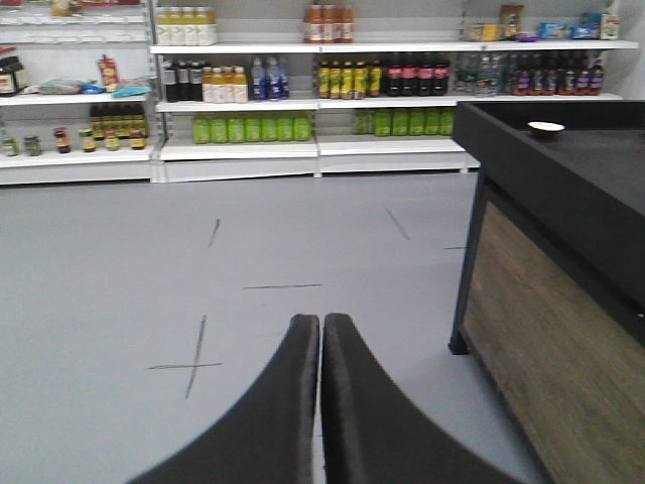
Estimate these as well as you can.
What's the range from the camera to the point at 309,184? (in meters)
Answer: 2.915 meters
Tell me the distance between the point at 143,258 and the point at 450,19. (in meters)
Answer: 2.356 meters
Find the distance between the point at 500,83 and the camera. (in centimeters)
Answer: 312.3 centimeters
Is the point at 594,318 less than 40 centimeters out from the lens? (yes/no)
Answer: no
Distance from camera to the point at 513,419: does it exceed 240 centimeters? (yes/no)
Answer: no
